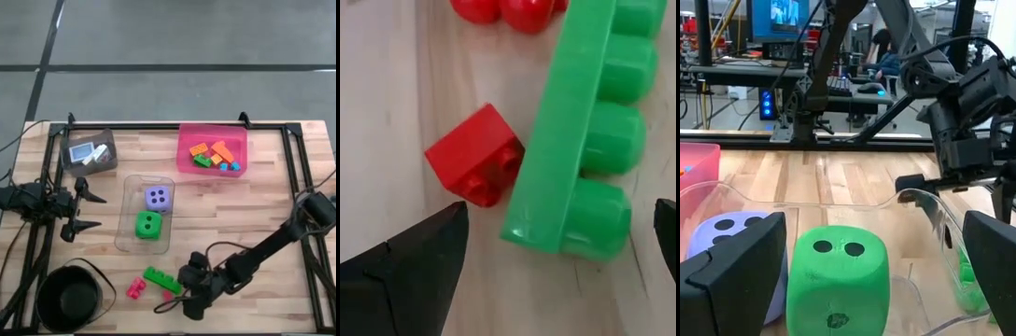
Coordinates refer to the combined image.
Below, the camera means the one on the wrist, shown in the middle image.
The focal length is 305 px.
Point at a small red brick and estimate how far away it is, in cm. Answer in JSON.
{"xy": [474, 154], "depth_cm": 11.1}
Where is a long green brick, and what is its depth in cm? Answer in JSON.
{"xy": [584, 132], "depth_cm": 10.3}
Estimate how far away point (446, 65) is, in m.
0.17
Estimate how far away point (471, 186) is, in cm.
11.2
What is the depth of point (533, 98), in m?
0.15
